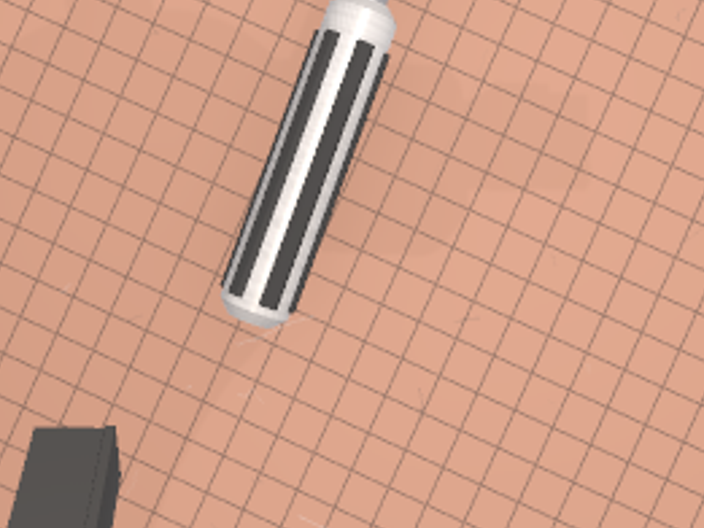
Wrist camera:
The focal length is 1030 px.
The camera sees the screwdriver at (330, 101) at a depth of 22.7 centimetres.
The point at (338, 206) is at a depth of 24.5 centimetres.
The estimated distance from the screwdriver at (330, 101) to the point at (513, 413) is 8.6 centimetres.
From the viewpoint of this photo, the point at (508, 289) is 24.8 centimetres away.
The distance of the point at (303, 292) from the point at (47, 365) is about 6.4 centimetres.
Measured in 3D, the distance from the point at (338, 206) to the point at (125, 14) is 6.9 centimetres.
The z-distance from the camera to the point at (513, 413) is 24.9 centimetres.
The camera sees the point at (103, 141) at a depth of 24.3 centimetres.
